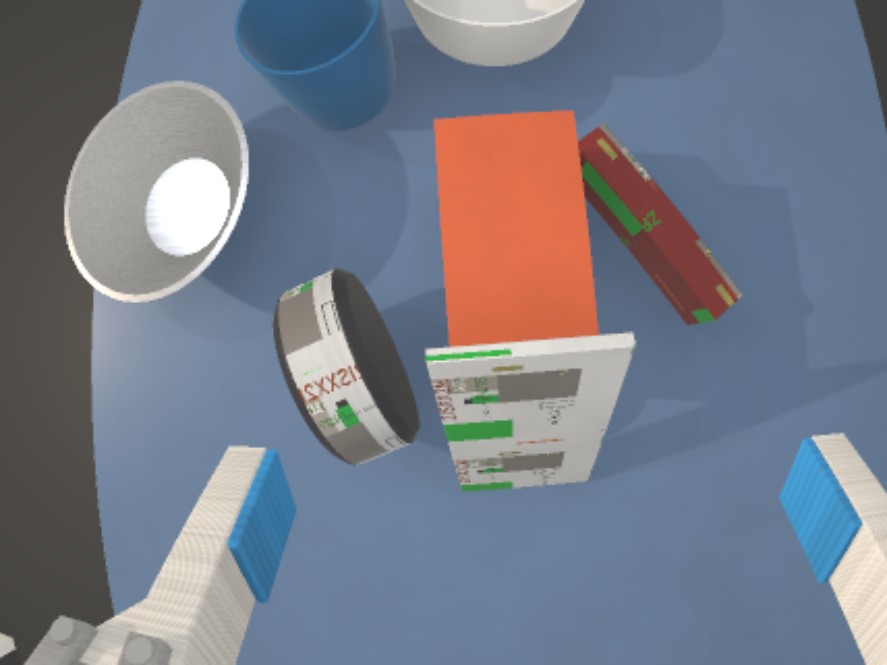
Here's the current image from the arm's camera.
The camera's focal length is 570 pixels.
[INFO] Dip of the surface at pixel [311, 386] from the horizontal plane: 6 degrees
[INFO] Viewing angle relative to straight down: 5 degrees
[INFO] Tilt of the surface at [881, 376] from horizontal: 0 degrees
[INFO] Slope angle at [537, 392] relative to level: 59 degrees
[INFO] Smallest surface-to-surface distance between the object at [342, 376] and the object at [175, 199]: 4.0 cm
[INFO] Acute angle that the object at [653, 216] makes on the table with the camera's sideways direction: 52 degrees
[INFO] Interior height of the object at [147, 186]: 4.2 cm
